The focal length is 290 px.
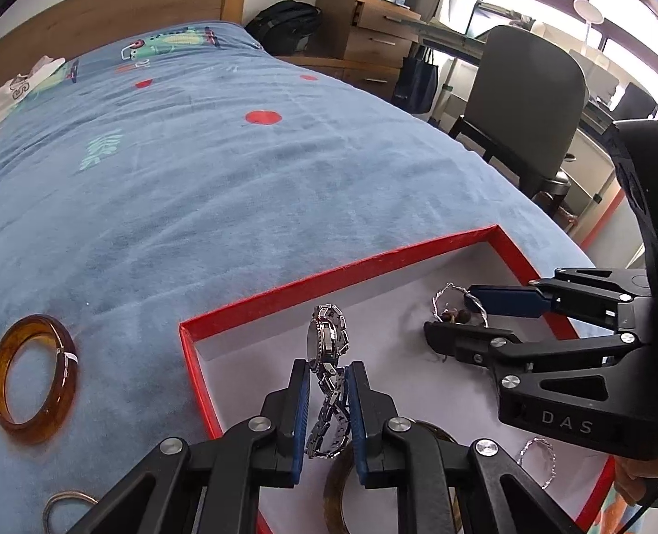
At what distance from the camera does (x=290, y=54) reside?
1.16 m

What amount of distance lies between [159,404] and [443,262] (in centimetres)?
17.8

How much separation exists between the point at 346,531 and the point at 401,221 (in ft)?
0.65

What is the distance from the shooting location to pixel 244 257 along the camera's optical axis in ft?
0.53

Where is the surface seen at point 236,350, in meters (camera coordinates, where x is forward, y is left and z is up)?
(0.124, 0.043, -0.038)

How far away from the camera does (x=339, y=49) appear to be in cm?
122.0

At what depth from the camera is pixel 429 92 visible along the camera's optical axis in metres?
1.35

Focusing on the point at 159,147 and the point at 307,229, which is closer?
the point at 307,229

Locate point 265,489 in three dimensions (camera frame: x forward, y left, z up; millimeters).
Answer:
(90, 26, -91)

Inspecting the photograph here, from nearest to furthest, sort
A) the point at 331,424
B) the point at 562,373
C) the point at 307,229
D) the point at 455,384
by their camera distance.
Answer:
the point at 562,373, the point at 331,424, the point at 455,384, the point at 307,229

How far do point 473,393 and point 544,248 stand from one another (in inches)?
7.71

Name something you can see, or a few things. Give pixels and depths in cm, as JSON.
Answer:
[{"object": "watch", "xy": [327, 346], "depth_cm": 11.1}]

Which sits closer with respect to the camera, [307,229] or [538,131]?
[307,229]

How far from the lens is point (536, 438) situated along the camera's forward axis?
11.9 cm

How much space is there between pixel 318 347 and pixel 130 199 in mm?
187

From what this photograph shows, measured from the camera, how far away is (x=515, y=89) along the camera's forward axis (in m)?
0.64

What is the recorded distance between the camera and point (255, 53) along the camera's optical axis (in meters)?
0.74

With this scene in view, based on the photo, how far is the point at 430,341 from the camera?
14.6 cm
